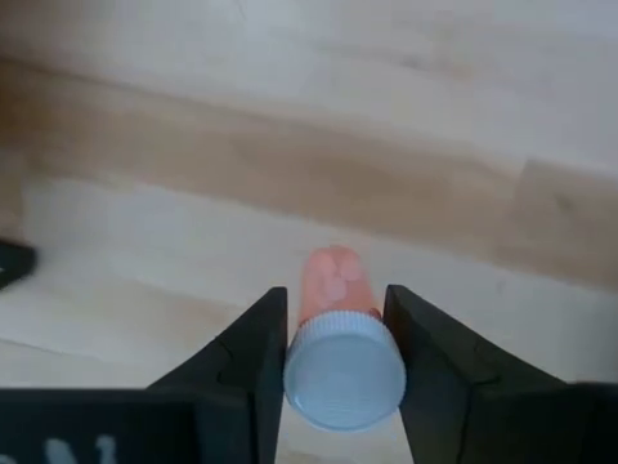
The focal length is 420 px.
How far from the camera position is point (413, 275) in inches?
6.86

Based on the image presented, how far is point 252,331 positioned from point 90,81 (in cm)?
13.4

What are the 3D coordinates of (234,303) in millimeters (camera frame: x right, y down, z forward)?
(-32, 31, 180)

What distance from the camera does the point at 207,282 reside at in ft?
0.58

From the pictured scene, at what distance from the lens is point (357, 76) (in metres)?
0.15

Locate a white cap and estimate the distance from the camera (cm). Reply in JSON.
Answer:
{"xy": [345, 374], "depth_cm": 8.6}

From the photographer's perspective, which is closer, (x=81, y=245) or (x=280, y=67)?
(x=280, y=67)

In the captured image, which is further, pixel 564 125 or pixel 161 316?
pixel 161 316

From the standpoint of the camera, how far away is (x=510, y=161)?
161mm

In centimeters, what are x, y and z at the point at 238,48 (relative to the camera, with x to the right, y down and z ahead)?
(-2.6, -6.8, 15.4)

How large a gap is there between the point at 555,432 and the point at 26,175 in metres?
0.20

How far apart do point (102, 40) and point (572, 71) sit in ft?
0.57

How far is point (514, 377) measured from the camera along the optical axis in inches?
2.45

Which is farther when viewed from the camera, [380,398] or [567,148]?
[567,148]

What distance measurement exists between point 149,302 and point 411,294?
125 millimetres

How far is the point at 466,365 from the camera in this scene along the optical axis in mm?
66

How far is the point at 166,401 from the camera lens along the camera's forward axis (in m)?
0.04

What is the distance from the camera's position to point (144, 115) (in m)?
0.16
